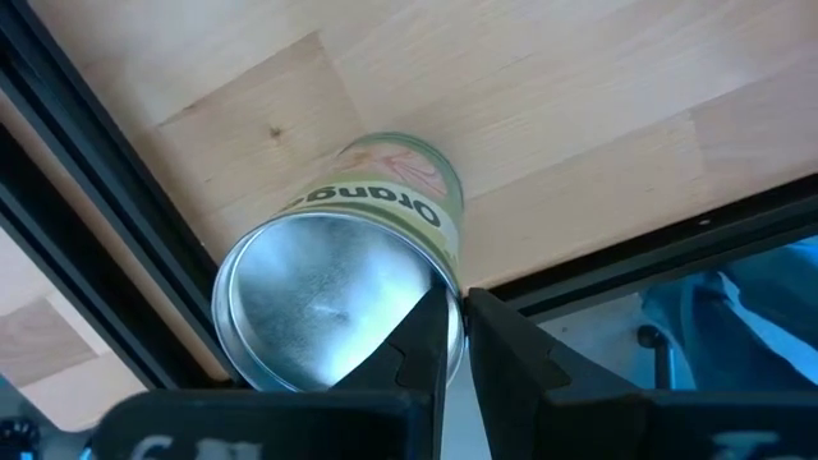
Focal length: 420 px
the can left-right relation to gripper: left
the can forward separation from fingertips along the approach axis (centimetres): 1
